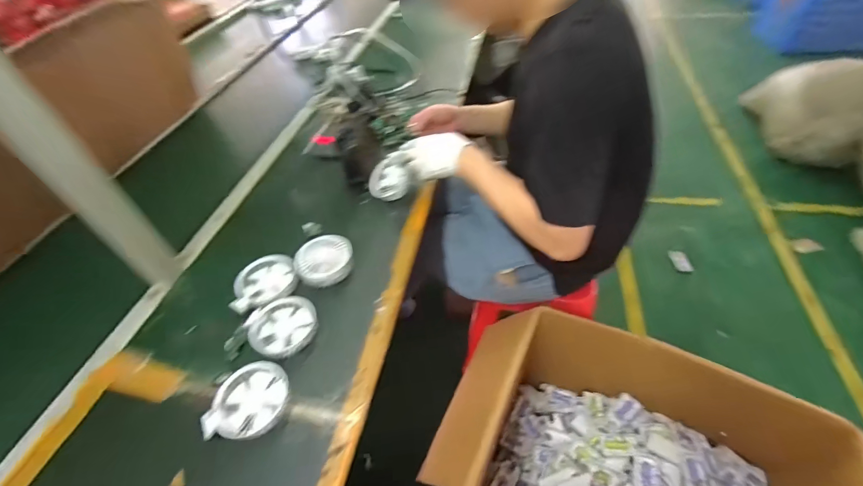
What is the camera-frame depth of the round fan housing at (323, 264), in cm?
66.1
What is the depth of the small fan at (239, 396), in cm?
50.4
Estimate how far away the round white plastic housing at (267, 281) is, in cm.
63.6
